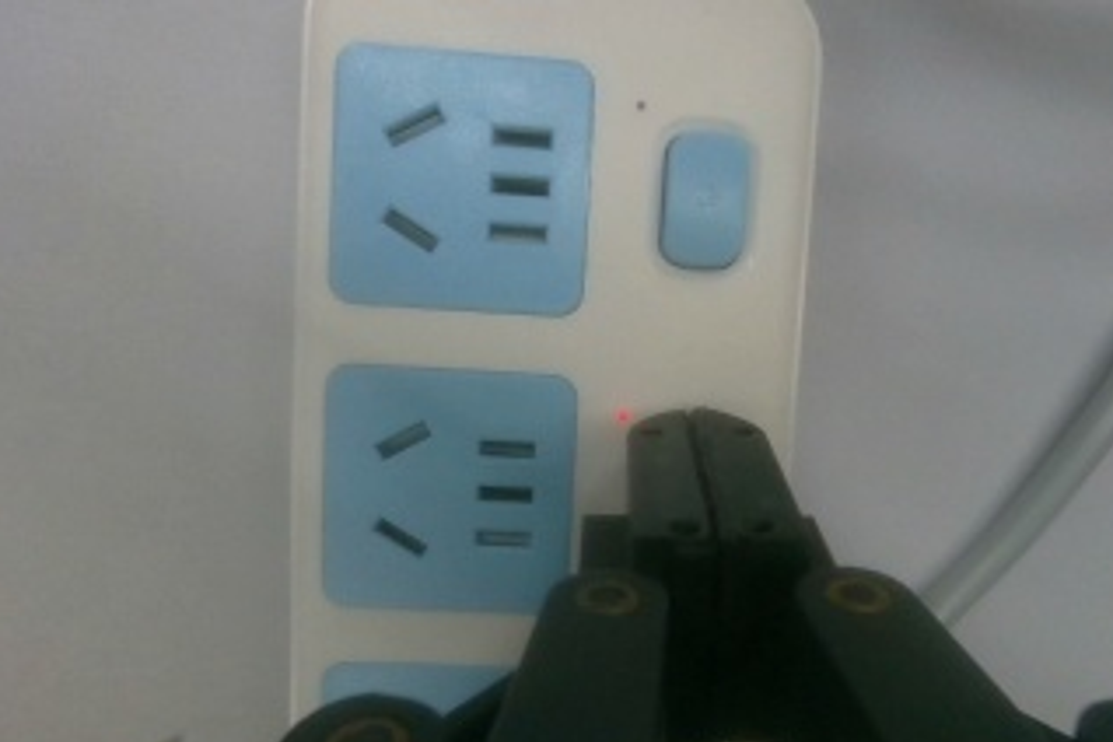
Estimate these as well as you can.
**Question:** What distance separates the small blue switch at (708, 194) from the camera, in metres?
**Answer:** Roughly 0.104 metres from the viewpoint.

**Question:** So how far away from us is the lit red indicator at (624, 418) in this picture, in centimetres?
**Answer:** About 10.7 centimetres from the camera.

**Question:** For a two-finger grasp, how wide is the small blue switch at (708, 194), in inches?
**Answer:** About 0.5 inches, judging by the image.

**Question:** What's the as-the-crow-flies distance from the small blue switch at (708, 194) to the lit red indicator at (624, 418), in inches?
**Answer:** It's about 1.3 inches.

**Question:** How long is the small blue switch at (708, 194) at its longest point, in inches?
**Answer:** It's about 0.7 inches long.

